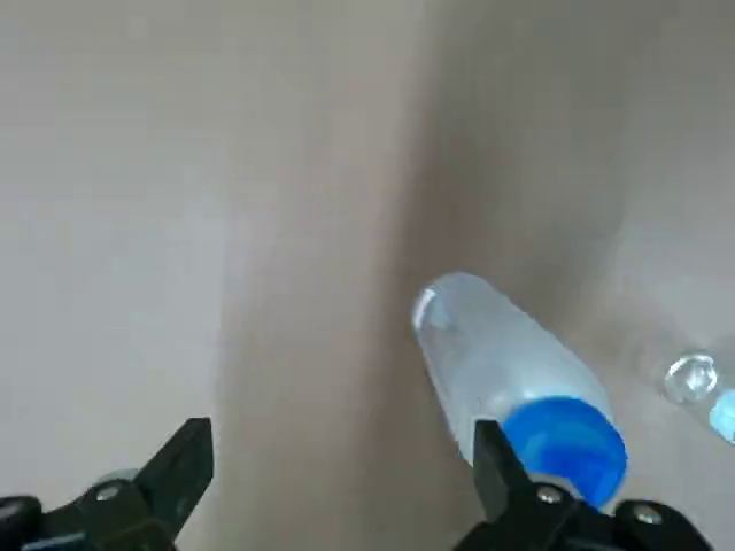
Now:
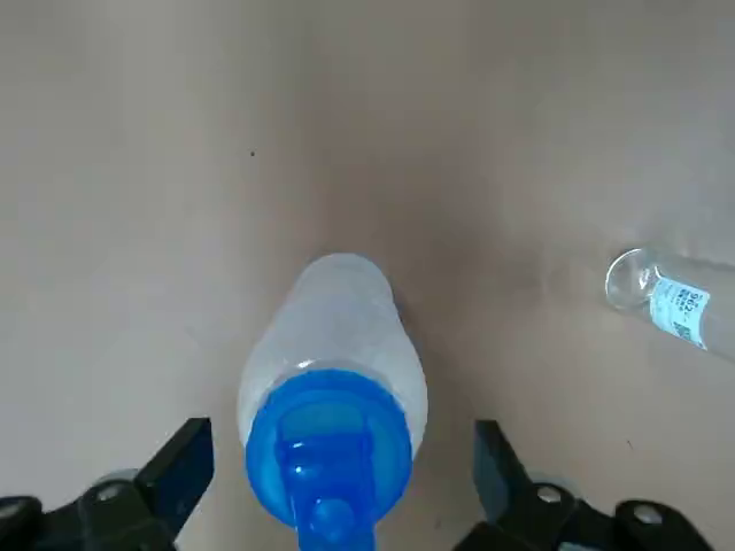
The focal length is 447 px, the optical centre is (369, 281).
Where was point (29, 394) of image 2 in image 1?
[148, 310]
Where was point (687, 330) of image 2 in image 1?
out of view
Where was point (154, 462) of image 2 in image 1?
on the gripper
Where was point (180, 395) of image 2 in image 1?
[281, 354]
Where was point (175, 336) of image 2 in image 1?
[296, 302]
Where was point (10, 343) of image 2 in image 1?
[150, 261]
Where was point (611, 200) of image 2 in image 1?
[700, 308]
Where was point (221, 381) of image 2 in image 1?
[321, 353]
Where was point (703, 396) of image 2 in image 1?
[710, 491]
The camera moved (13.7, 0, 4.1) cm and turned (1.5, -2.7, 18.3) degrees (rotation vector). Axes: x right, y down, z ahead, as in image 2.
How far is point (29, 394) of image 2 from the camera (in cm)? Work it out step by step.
In image 1: (148, 310)
Lens distortion: small
Without the rotation = (148, 310) rotated by (-1.5, 2.7, -18.3) degrees = (194, 384)
Disparity in x = 194 - 29 = 165 px
Pixels from centre = 194 - 369 = -175 px
Depth = (focal length · move right - pixels from centre · move ahead) / disparity = (447 · 13.7 - (-175) · 4.1) / 165 = (6123.9 - (-717.5)) / 165 = 6841.4 / 165 = 41.5 cm
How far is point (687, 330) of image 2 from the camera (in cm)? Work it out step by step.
In image 1: out of view, so can't triangulate
Depth by eye ≈ 31.9 cm
